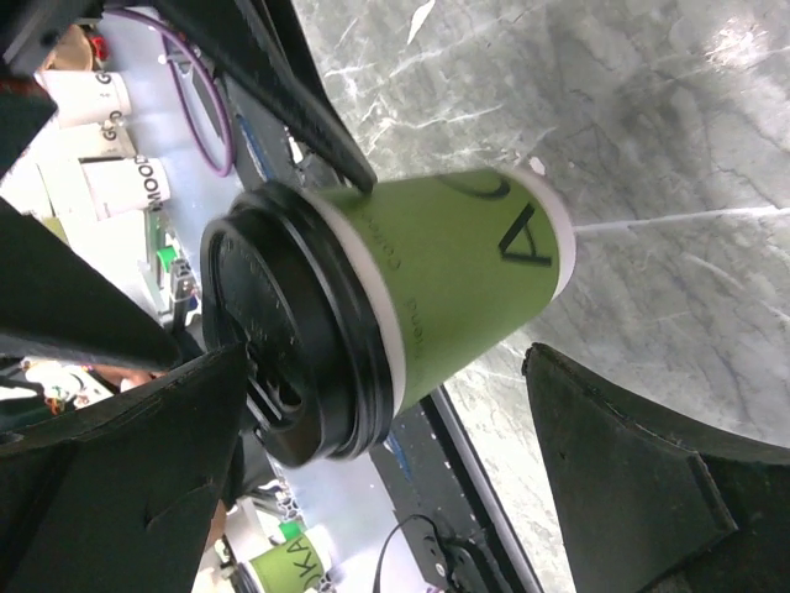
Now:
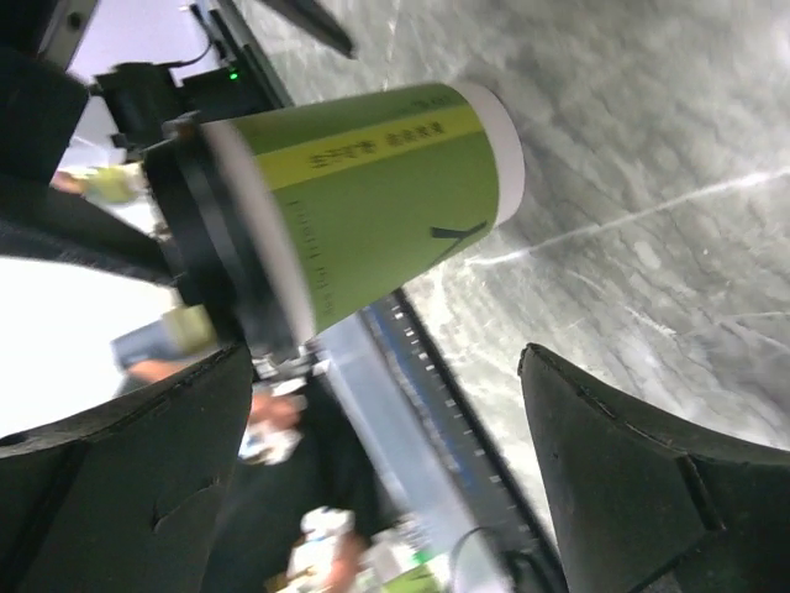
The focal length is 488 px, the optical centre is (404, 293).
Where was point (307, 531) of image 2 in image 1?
hidden
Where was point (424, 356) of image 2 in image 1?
hidden
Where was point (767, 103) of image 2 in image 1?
out of view
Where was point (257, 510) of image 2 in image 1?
hidden
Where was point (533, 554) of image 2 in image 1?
[479, 543]
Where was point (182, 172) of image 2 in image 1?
moved
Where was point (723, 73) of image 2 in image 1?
out of view
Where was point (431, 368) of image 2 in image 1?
hidden
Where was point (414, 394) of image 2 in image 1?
hidden
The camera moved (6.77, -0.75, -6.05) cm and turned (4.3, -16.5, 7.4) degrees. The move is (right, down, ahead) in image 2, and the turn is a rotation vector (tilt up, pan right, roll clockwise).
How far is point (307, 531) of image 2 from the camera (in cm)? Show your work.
Same point in image 1: hidden, so can't triangulate
Depth by eye ~ 102.8 cm
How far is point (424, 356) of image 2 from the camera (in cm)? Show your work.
Same point in image 1: hidden, so can't triangulate
Depth by eye ~ 38.1 cm
